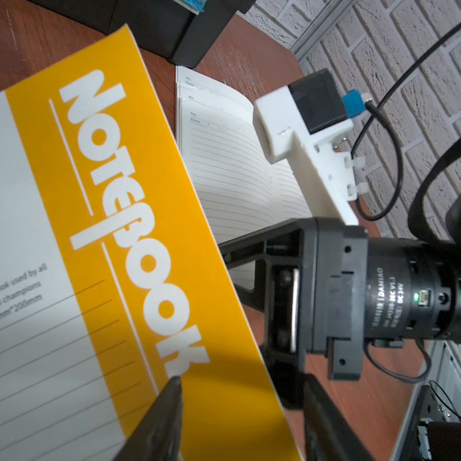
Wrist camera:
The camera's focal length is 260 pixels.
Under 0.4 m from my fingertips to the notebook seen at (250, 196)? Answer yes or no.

yes

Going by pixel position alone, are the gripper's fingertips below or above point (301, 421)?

above

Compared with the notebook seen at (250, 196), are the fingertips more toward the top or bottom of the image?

bottom

